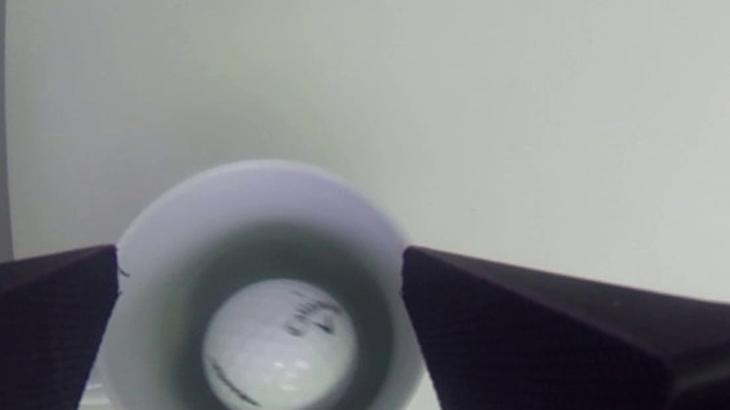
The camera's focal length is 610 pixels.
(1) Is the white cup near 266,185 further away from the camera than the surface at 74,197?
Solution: No
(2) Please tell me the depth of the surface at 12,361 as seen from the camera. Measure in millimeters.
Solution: 73
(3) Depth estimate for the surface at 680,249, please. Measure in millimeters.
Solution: 252
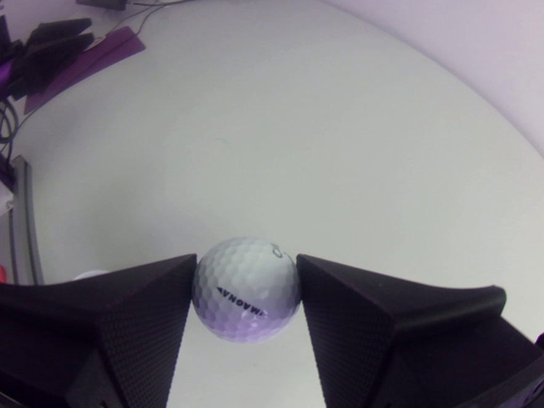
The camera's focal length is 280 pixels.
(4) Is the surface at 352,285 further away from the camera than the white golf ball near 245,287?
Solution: No
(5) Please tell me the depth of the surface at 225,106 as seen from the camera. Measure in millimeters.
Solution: 427
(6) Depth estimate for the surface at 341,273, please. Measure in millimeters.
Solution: 94
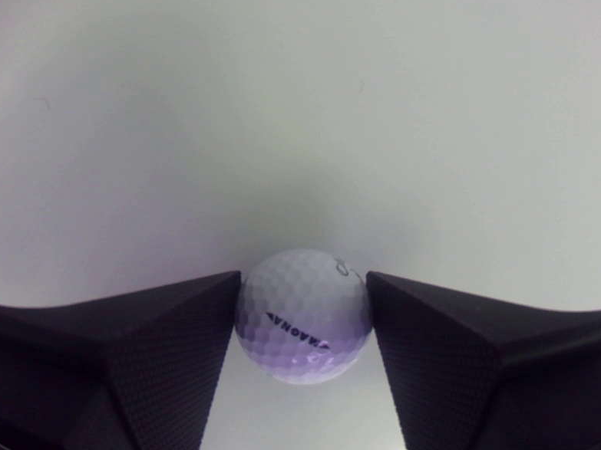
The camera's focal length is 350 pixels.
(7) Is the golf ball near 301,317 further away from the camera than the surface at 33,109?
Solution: No
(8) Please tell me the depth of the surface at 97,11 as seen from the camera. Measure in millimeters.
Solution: 168
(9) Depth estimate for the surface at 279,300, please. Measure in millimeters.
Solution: 116
